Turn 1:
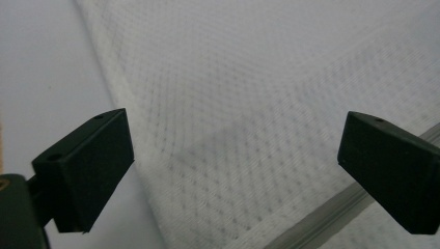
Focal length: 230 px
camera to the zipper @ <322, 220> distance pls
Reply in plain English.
Roughly 12.0 cm.
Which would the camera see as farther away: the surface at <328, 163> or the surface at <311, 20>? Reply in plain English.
The surface at <311, 20>.
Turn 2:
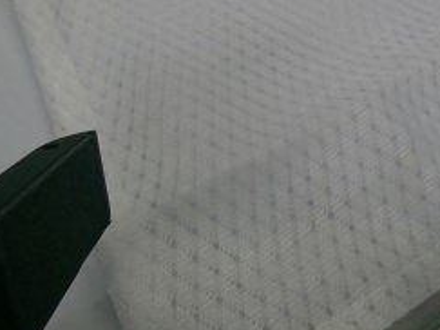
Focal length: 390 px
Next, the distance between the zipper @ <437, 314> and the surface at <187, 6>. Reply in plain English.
About 15.0 cm.
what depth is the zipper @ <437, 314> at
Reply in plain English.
It's roughly 11.6 cm from the lens.
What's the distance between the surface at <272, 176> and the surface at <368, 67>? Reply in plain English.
approx 6.2 cm
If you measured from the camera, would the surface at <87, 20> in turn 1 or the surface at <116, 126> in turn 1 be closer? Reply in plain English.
Pretty sure it's the surface at <116, 126> in turn 1.
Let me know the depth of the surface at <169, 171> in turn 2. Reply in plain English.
It's roughly 13.8 cm from the lens.
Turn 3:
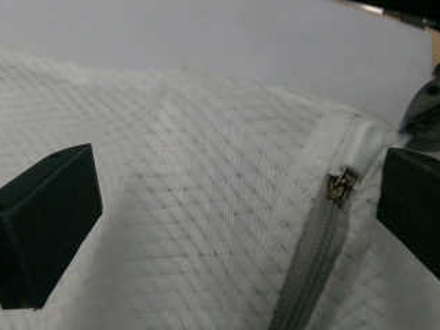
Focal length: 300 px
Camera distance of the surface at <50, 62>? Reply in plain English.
It's 18.4 cm away.
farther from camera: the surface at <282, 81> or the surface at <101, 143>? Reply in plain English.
The surface at <282, 81> is more distant.
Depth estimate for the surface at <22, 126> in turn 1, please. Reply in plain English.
That's 15.3 cm.
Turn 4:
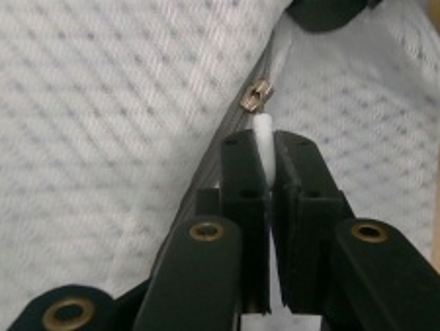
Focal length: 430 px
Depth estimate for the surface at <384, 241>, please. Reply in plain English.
Maybe 7.0 cm.
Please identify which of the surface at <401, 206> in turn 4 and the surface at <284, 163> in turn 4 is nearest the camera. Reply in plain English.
The closer one is the surface at <284, 163> in turn 4.
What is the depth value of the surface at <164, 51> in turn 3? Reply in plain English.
Maybe 20.0 cm.
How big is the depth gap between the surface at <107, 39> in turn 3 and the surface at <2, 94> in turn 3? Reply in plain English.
Just about 2.9 cm.
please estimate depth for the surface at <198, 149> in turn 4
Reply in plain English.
It's roughly 13.7 cm from the lens.
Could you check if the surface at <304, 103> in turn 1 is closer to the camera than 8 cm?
No.
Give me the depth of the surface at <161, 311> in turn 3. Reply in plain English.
Estimated at 11.9 cm.
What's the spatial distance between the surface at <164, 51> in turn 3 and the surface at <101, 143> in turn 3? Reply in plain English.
Straight line: 8.0 cm.
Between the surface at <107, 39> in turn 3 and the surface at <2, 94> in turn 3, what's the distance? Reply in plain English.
Roughly 7.3 cm.
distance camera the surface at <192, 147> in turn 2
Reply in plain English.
Depth: 14.1 cm.
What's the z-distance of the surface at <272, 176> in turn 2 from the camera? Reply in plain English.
Maybe 13.5 cm.
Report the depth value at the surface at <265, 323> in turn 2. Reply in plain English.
I'd estimate 11.7 cm.
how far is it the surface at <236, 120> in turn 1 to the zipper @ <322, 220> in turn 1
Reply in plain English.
approx 7.4 cm
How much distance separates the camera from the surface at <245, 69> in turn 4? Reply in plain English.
About 13.9 cm.
